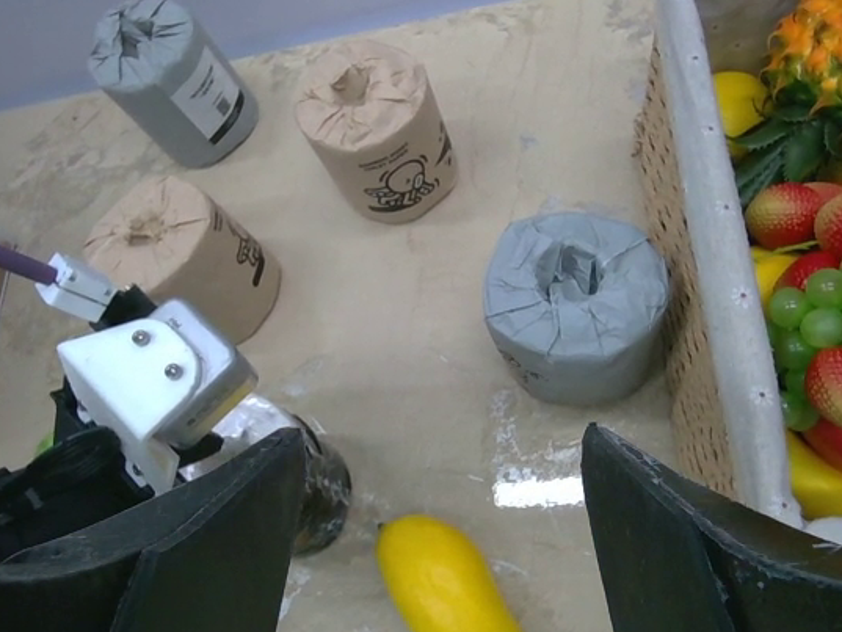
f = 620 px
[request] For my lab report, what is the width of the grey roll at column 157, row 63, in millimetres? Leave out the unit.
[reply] 99
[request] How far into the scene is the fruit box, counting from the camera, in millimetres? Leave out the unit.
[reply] 329
